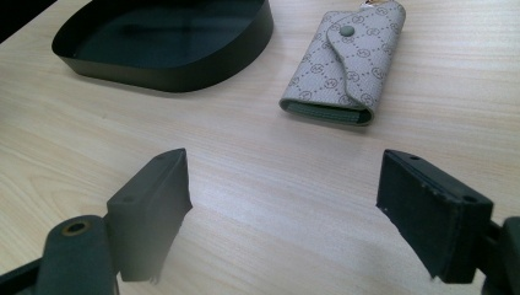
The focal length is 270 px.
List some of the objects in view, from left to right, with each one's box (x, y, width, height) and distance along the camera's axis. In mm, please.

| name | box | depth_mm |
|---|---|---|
| black oval tray | [52, 0, 221, 92] | 290 |
| beige patterned wallet | [280, 1, 126, 124] | 177 |

